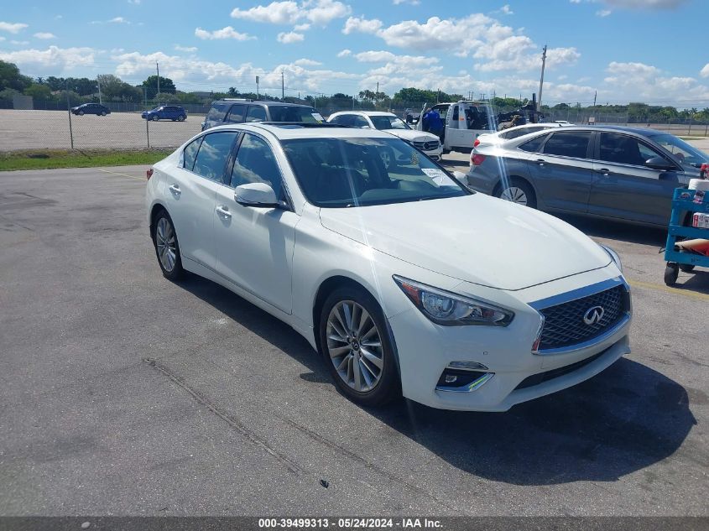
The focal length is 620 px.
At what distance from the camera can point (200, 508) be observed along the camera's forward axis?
9.68 ft

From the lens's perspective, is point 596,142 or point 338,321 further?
point 596,142

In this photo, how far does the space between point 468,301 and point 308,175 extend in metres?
1.84

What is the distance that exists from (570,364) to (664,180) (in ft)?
19.6

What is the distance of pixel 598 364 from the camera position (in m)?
3.78

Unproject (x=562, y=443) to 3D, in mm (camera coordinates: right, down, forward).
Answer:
(1186, 1014, 3537)

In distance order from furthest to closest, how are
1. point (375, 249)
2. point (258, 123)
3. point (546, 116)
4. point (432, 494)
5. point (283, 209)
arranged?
1. point (546, 116)
2. point (258, 123)
3. point (283, 209)
4. point (375, 249)
5. point (432, 494)

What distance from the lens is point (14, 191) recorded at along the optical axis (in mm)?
12688

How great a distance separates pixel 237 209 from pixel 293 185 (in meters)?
0.65

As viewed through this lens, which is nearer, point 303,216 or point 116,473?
point 116,473

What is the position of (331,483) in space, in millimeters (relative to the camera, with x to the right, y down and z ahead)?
(-119, 1105, 3143)

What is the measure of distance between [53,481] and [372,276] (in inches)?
78.4

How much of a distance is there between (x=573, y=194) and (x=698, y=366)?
5056 millimetres

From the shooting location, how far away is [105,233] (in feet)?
29.0

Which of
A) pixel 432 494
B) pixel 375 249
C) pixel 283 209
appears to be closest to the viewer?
pixel 432 494

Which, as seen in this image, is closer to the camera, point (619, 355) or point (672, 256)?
point (619, 355)

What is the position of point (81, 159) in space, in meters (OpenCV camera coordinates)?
(-8.62, -3.34, 19.61)

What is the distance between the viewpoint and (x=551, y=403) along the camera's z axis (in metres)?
4.00

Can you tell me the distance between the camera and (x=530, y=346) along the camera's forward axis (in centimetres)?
331

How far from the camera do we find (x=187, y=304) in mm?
5840

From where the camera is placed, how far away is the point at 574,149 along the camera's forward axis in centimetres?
946

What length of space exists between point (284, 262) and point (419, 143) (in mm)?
14058

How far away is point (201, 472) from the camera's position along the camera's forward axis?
127 inches
